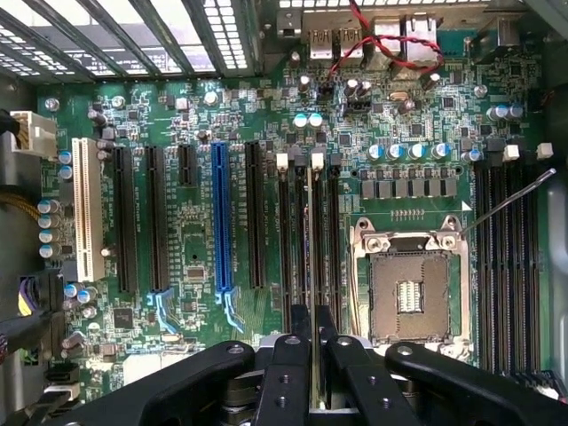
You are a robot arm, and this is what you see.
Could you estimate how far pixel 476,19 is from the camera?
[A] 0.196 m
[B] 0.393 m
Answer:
A
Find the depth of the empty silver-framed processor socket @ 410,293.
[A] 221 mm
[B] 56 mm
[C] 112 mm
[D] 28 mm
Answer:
A
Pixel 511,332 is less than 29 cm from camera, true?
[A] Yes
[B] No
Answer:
A
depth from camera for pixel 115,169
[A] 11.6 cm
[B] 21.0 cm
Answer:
B
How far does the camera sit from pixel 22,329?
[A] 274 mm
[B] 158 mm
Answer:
B
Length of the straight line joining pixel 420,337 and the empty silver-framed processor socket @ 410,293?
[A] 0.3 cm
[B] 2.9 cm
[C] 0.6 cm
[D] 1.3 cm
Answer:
B
